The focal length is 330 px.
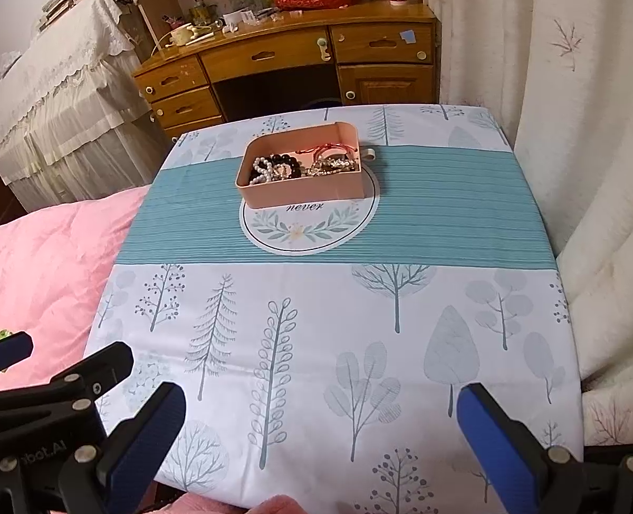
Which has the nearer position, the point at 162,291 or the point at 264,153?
the point at 162,291

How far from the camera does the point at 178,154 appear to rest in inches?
24.58

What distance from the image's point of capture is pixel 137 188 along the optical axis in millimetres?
821

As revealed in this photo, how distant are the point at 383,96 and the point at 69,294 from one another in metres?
1.182

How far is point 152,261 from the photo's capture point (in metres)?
0.460

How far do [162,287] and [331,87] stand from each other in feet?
4.406

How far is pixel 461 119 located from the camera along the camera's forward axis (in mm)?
517

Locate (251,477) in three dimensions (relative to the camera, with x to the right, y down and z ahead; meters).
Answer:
(-0.067, 0.219, 0.264)

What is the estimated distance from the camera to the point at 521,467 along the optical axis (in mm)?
58

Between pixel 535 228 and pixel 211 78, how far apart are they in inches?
47.53

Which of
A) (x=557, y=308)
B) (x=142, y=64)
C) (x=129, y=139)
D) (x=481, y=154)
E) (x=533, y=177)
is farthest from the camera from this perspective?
(x=129, y=139)

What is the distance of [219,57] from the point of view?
1.004 m

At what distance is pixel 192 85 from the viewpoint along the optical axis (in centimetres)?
111.2

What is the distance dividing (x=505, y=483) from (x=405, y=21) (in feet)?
3.717

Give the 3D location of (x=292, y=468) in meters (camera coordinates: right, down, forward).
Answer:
(-0.024, 0.204, 0.265)

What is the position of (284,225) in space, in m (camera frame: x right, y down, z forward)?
(-0.044, -0.044, 0.441)

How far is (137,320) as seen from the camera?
403 mm

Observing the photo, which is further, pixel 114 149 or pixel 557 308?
pixel 114 149

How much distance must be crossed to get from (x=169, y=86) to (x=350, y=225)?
3.843 feet

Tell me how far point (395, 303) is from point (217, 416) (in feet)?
0.764

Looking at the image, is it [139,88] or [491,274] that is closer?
[491,274]

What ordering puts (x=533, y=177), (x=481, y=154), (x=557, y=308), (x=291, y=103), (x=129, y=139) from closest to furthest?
(x=557, y=308), (x=533, y=177), (x=481, y=154), (x=129, y=139), (x=291, y=103)

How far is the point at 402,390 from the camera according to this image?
290 mm
